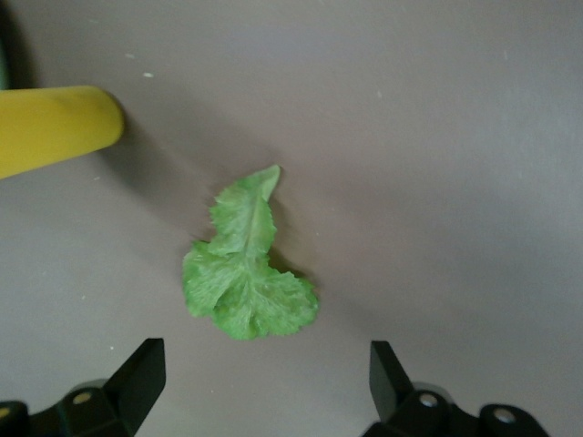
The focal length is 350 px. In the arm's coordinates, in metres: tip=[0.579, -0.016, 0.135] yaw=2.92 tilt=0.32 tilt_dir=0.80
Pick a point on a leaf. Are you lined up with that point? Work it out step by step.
Leaf: at (231, 286)
Where the gripper would land: (307, 229)
Offset right in the image: about -0.066 m
Offset up in the image: about -0.054 m
Image right, in the arm's axes = (cos(yaw), sin(yaw)) = (cos(2.92), sin(2.92)) = (-0.976, 0.220)
Image up, in the arm's axes = (-sin(yaw), cos(yaw)) = (-0.220, -0.976)
Move = offset right * image right + offset up * image up = -0.066 * (-0.976, 0.220) + (-0.054) * (-0.220, -0.976) = (0.076, 0.038) m
Goal = tip + move = (0.579, -0.016) + (0.076, 0.038) = (0.655, 0.022) m
Length of the move = sqrt(0.076^2 + 0.038^2) = 0.085 m
Lined up (within 0.02 m)? 0.085 >= 0.02, so no
